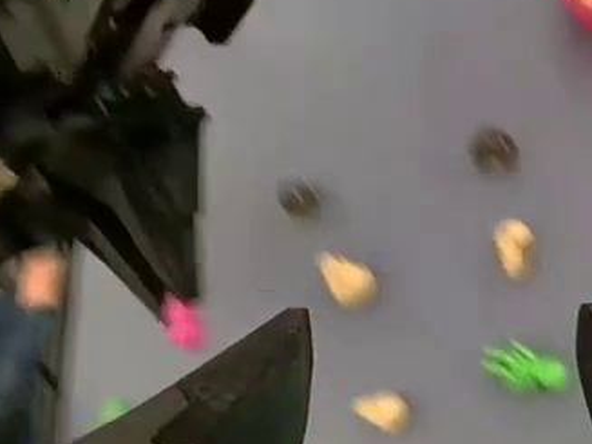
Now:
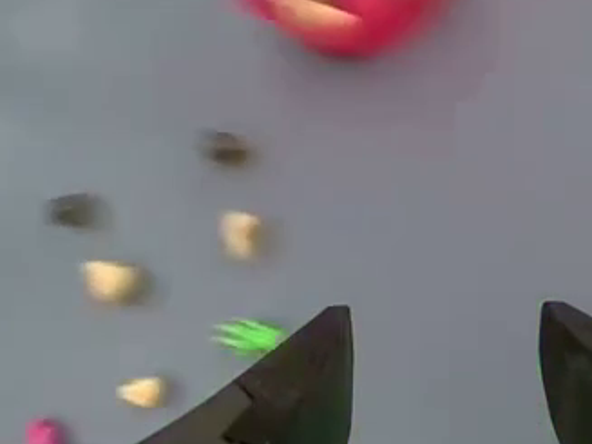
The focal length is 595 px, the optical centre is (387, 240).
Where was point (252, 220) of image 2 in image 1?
[527, 232]
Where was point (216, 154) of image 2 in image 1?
[478, 152]
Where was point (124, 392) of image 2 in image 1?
[360, 407]
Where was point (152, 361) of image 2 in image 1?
[396, 378]
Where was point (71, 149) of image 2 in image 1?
[298, 136]
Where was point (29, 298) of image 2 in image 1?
[246, 288]
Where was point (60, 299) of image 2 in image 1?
[282, 294]
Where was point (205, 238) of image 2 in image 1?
[460, 246]
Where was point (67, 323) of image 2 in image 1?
hidden
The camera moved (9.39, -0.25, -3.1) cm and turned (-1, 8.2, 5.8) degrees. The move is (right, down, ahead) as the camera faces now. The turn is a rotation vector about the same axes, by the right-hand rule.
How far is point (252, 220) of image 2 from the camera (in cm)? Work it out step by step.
Match in image 1: (527, 232)
Lens distortion: small
Corrected for the turn = (527, 232) rotated by (1, -8.2, -5.8) degrees = (438, 212)
Shift in x = 438 - 252 = 186 px
Pixels from centre = 438 - 387 = 51 px
Depth = (focal length * move right - pixels from centre * move ahead) / shift = (595 * 9.39 - 51 * (-3.1)) / 186 = (5587.05 - (-158.1)) / 186 = 5745.15 / 186 = 30.9 cm
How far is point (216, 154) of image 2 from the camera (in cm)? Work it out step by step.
Match in image 1: (478, 152)
Lens distortion: small
Corrected for the turn = (478, 152) rotated by (1, -8.2, -5.8) degrees = (383, 138)
Shift in x = 383 - 216 = 167 px
Pixels from centre = 383 - 387 = -4 px
Depth = (focal length * move right - pixels from centre * move ahead) / shift = (595 * 9.39 - (-4) * (-3.1)) / 167 = (5587.05 - 12.4) / 167 = 5574.65 / 167 = 33.4 cm
